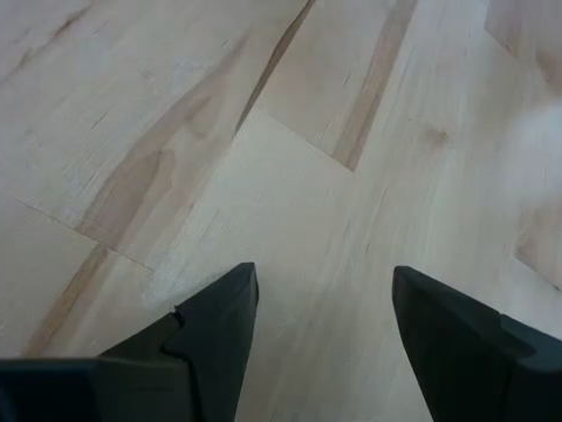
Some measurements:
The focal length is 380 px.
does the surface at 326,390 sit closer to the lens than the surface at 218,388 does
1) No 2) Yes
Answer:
1
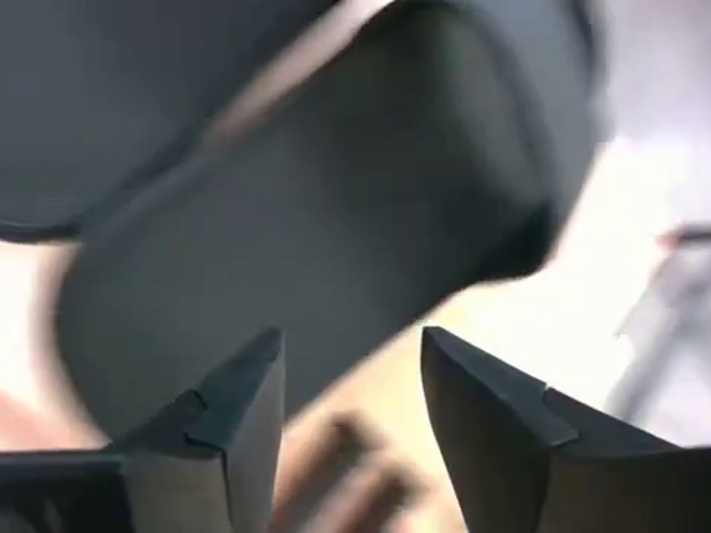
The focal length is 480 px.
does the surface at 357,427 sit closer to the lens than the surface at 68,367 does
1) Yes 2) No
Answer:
2
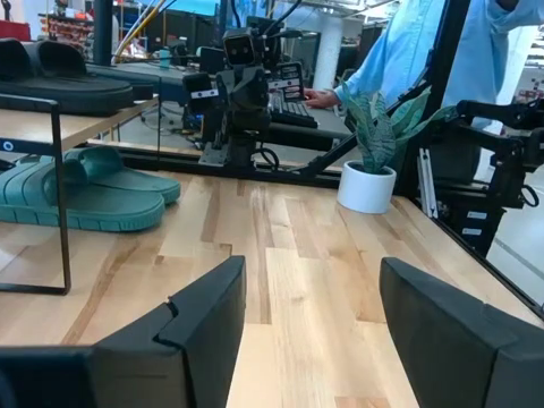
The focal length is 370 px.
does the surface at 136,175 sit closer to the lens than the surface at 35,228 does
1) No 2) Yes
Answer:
1
